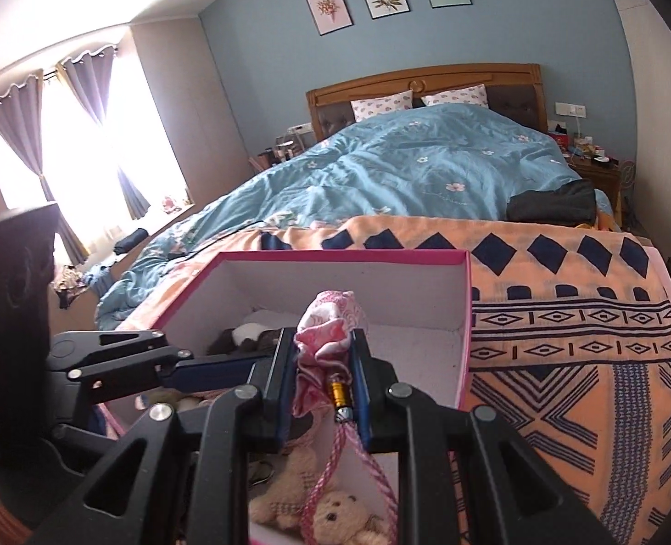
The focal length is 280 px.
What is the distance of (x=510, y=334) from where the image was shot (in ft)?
0.789

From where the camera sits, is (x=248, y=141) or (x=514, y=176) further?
(x=248, y=141)

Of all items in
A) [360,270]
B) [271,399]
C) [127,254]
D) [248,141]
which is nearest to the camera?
[271,399]

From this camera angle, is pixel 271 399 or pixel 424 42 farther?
pixel 424 42

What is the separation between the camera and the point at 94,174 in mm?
1532

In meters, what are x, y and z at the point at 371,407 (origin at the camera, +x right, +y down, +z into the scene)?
(0.011, 0.038, 0.074)

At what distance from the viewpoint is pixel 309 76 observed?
68.15 inches

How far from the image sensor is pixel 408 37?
4.072ft

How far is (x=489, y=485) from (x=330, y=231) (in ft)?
1.608

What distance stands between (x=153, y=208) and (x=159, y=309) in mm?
2136

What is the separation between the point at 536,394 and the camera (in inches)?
7.29

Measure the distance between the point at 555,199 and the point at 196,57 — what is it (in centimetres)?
281.4

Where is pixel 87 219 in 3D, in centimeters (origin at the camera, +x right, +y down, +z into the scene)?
(-194.3, -41.1, 156.7)

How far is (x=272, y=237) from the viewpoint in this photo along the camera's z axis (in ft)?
1.841

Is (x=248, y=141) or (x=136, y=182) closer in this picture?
(x=136, y=182)

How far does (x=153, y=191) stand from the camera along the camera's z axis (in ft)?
6.659

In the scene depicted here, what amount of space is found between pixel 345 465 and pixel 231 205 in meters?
1.109

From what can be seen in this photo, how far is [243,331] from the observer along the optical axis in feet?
0.919

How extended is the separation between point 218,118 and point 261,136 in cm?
46.5

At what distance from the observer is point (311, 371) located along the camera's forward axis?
0.108 m

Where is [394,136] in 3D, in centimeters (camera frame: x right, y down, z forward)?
(26.2, -59.3, 112.6)

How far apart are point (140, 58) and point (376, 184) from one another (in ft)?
7.530

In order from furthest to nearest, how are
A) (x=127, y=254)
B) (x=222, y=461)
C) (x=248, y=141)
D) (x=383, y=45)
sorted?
(x=248, y=141)
(x=127, y=254)
(x=383, y=45)
(x=222, y=461)
